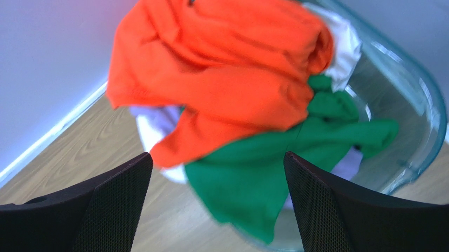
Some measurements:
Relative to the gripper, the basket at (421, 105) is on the right.
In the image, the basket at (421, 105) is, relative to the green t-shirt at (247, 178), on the right.
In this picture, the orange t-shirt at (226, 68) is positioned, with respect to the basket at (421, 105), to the left.
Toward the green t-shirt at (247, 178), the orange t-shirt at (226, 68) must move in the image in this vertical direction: down.
